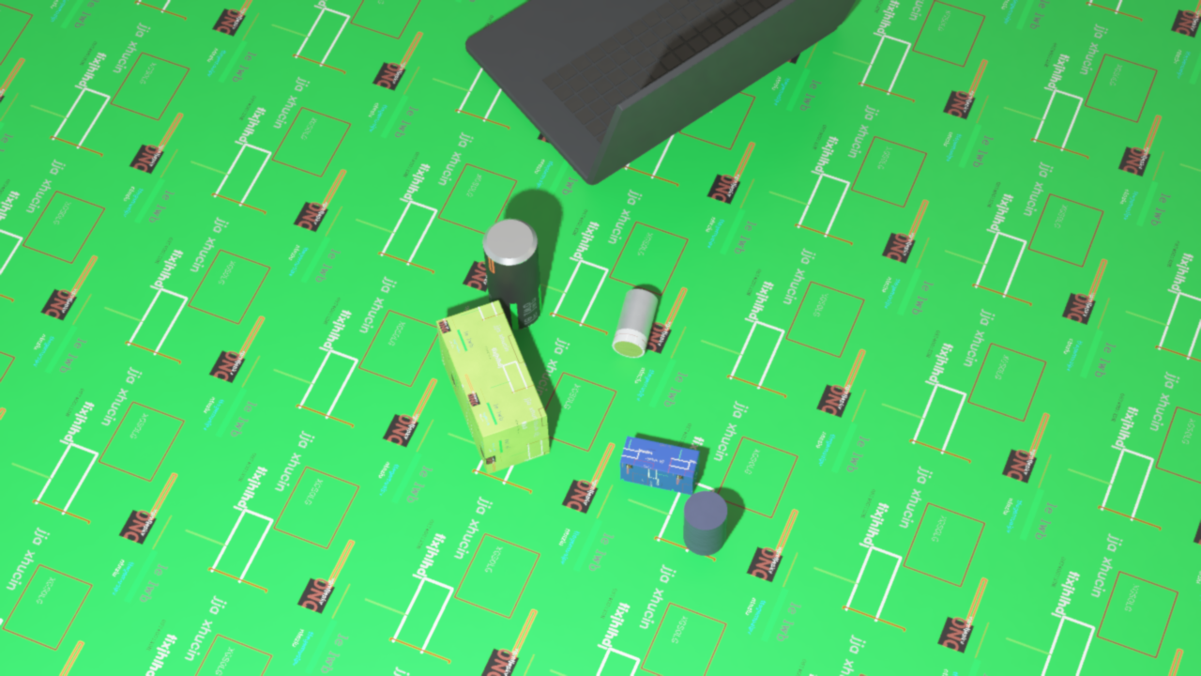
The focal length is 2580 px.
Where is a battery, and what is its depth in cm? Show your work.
Position in the image: (634, 323)
Opposite edges: (626, 356), (643, 291)
Span in pixels = √((643 - 626)² + (356 - 291)²) = 67 px
Physical span ≈ 6.9 cm
Distance = focal length · physical span / span in pixels = 2580 · 6.9 / 67 = 265.7 cm
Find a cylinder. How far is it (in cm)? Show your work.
Position in the image: (705, 523)
Opposite edges: (705, 491), (705, 555)
Span in pixels = 555 - 491 = 64 px
Physical span ≈ 6.4 cm
Distance = focal length · physical span / span in pixels = 2580 · 6.4 / 64 = 258.0 cm
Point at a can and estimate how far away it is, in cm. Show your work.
Position in the image: (513, 271)
Opposite edges: (486, 276), (538, 272)
Span in pixels = √((538 - 486)² + (276 - 272)²) = 52 px
Physical span ≈ 5.1 cm
Distance = focal length · physical span / span in pixels = 2580 · 5.1 / 52 = 253.0 cm
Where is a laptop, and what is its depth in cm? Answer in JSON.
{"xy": [629, 51], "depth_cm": 276.4}
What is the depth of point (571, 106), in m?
2.729
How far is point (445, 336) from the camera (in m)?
2.515
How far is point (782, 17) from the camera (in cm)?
257.8
